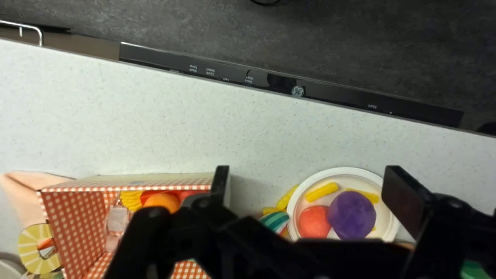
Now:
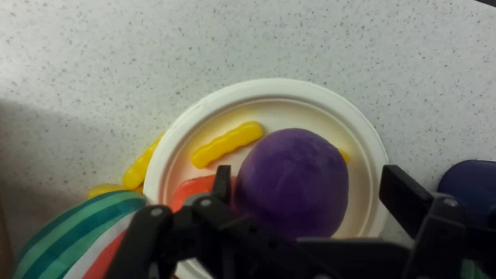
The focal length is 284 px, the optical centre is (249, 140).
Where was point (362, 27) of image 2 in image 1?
[384, 142]
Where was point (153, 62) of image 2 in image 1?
[290, 159]
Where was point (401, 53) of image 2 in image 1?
[404, 151]
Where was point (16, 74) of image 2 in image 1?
[237, 165]
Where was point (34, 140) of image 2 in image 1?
[241, 189]
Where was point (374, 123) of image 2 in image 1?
hidden
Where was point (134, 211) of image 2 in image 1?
[287, 220]
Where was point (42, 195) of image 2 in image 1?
[242, 210]
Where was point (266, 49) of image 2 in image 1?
[339, 152]
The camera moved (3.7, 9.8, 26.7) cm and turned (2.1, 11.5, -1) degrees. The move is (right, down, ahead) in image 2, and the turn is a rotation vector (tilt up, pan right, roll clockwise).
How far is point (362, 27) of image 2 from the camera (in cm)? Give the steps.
Same point in image 1: (384, 142)
Lens distortion: small
With the camera's turn undone = (384, 142) rotated by (-2.1, -11.5, 1) degrees = (319, 154)
Shift in y = 154 - 27 = 127 px
Pixels from centre = 154 - 140 = 14 px
Depth = (focal length * move down - pixels from centre * move ahead) / shift = (284 * 9.8 - 14 * 26.7) / 127 = (2783.2 - 373.8) / 127 = 2409.4 / 127 = 19.0 cm
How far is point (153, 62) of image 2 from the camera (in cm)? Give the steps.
Same point in image 1: (290, 159)
Lens distortion: small
With the camera's turn undone = (290, 159) rotated by (-2.1, -11.5, 1) degrees = (232, 170)
Shift in y = 170 - 62 = 108 px
Pixels from centre = 170 - 140 = 30 px
Depth = (focal length * move down - pixels from centre * move ahead) / shift = (284 * 9.8 - 30 * 26.7) / 108 = (2783.2 - 801) / 108 = 1982.2 / 108 = 18.4 cm
